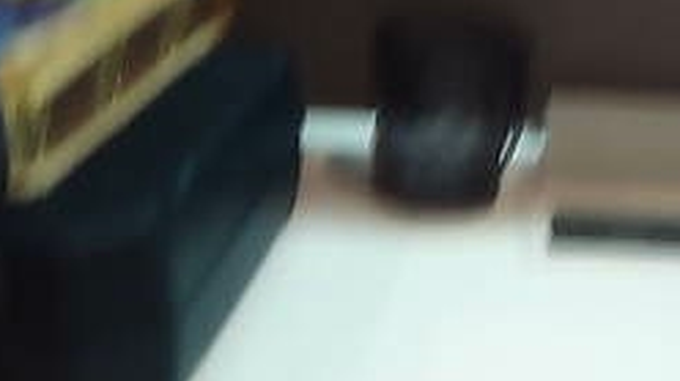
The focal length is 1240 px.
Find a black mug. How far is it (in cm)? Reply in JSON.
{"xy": [453, 72], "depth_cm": 66.5}
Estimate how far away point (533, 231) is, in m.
0.69
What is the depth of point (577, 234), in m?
0.69
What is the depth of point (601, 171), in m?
0.74
